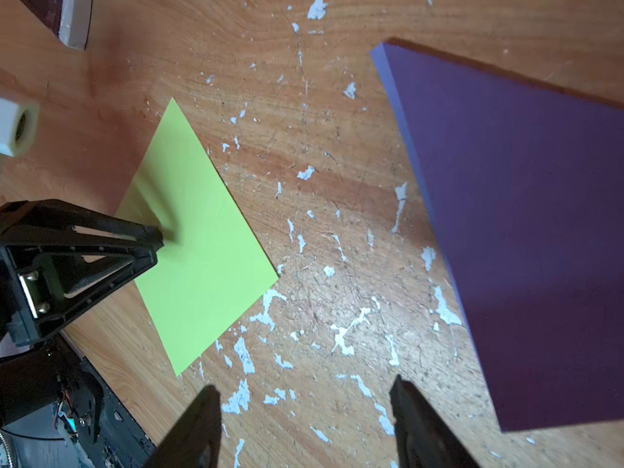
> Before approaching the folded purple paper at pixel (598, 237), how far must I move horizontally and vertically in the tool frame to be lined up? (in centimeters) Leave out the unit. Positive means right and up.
(9.7, 3.6)
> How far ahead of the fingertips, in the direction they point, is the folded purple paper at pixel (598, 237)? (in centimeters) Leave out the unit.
3.0
